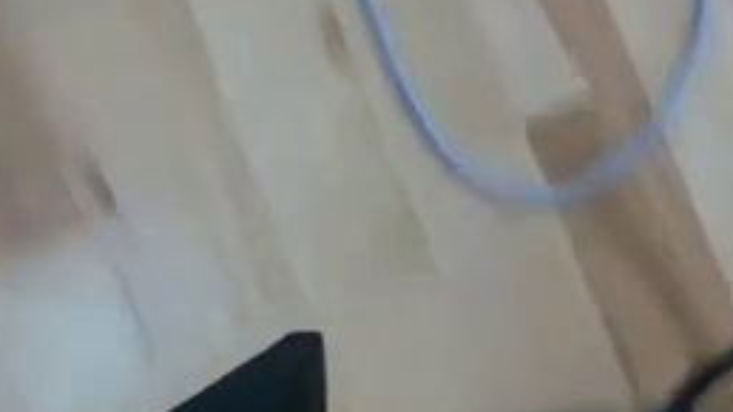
(1) how far away is pixel (393, 328) from the camera in this shot
I need it in mm. Return JSON.
Solution: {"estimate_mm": 315}
(2) Estimate the camera's range to pixel (208, 61). I need it in mm. Return JSON.
Solution: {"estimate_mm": 329}
(3) Give me the depth of pixel (697, 294). I need it in mm. Return JSON.
Solution: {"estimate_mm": 312}
(4) Next, the distance between pixel (475, 308) and pixel (697, 311). I need it in mm. Return JSON.
Solution: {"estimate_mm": 78}
(5) How far into the scene is pixel (475, 308), counting from the camera, in mm? Return JSON.
Solution: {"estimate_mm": 315}
